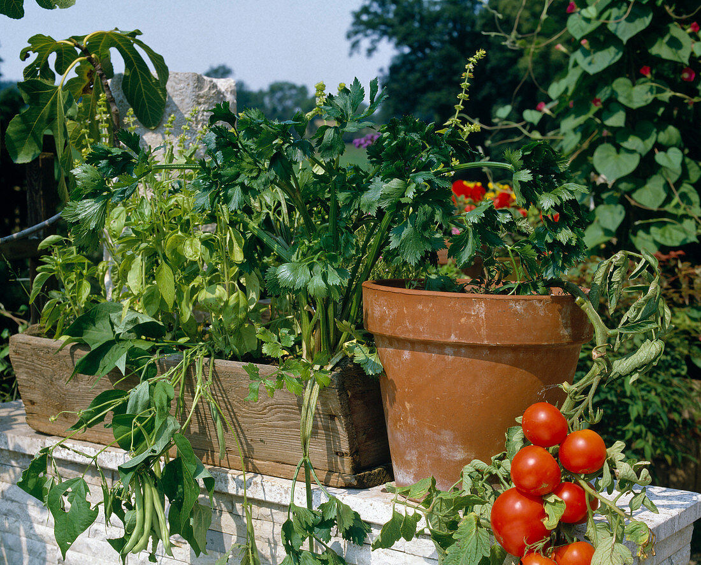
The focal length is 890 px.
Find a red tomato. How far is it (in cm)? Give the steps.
Location: (518, 521)
Edges: (513, 488), (522, 556)
Size in the image = sqrt((522 - 513)^2 + (556 - 488)^2) = 69 px
Actual size: about 7.5 cm
Depth = focal length * actual size / size in the image = 890 * 7.5 / 69 = 96.7 cm
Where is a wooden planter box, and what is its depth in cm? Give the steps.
Location: (253, 424)
Edges: (18, 379), (385, 444)
Size in the image = sqrt((385 - 18)^2 + (444 - 379)^2) = 373 px
Actual size: about 52.9 cm
Depth = focal length * actual size / size in the image = 890 * 52.9 / 373 = 126.2 cm
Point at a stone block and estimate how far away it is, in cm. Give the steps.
Location: (181, 103)
Edges: (120, 116), (235, 92)
Size in the image = sqrt((235 - 120)^2 + (116 - 92)^2) = 117 px
Actual size: about 23.2 cm
Depth = focal length * actual size / size in the image = 890 * 23.2 / 117 = 176.5 cm
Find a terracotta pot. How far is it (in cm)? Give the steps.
Location: (465, 370)
Edges: (385, 415), (577, 307)
Size in the image = sqrt((577 - 385)^2 + (415 - 307)^2) = 220 px
Actual size: about 26.9 cm
Depth = focal length * actual size / size in the image = 890 * 26.9 / 220 = 108.8 cm
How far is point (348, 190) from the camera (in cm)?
114.1
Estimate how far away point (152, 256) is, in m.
1.355
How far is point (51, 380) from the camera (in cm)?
148.3
